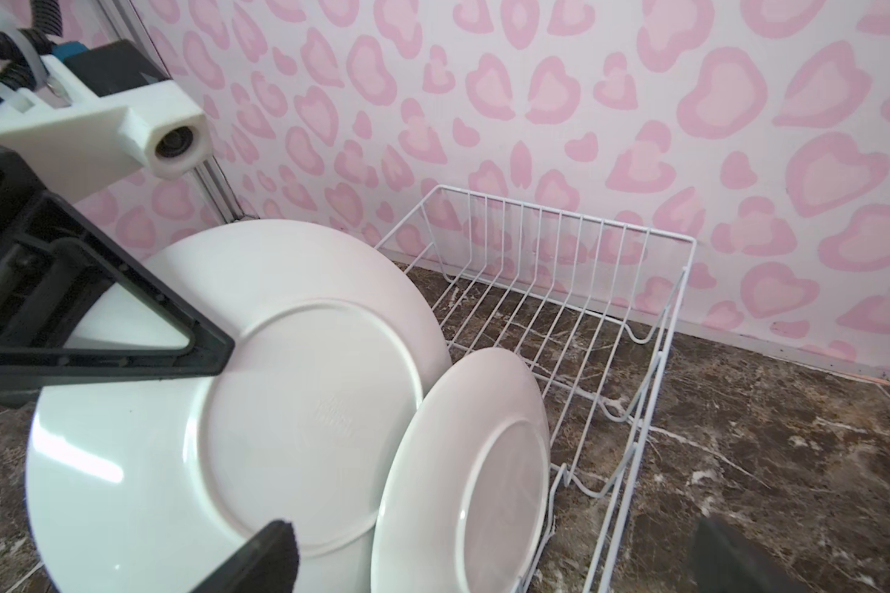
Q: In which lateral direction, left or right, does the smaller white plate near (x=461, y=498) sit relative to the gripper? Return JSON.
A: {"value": "left"}
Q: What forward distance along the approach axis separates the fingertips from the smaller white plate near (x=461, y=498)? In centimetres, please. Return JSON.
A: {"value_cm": 9.3}
